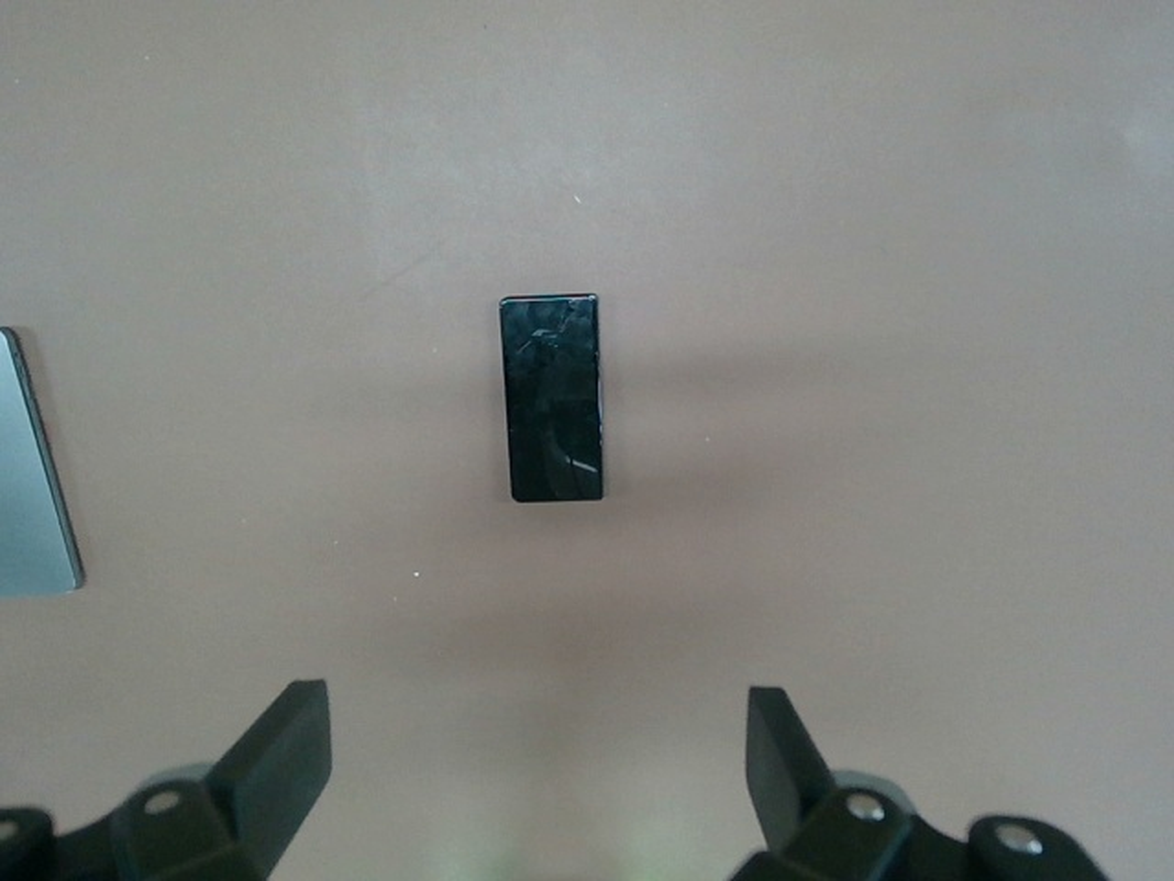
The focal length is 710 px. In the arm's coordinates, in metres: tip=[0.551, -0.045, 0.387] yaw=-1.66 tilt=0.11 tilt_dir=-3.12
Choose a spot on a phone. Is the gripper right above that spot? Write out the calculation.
Phone: at (553, 329)
Where the gripper would land: (565, 408)
Gap right in the image ≈ -0.008 m
Gap up in the image ≈ 0.059 m
Image right, in the arm's axes = (cos(yaw), sin(yaw)) = (cos(-1.66), sin(-1.66)) = (-0.089, -0.996)
Image up, in the arm's axes = (-sin(yaw), cos(yaw)) = (0.996, -0.089)
Move = gap right × image right + gap up × image up = -0.008 × (-0.089, -0.996) + 0.059 × (0.996, -0.089) = (0.059, 0.003) m
Target = tip + move = (0.551, -0.045) + (0.059, 0.003) = (0.610, -0.042) m
Distance to move = √(0.059² + 0.003²) = 0.059 m
Lined up (within 0.02 m)? 0.059 ≥ 0.02, so no
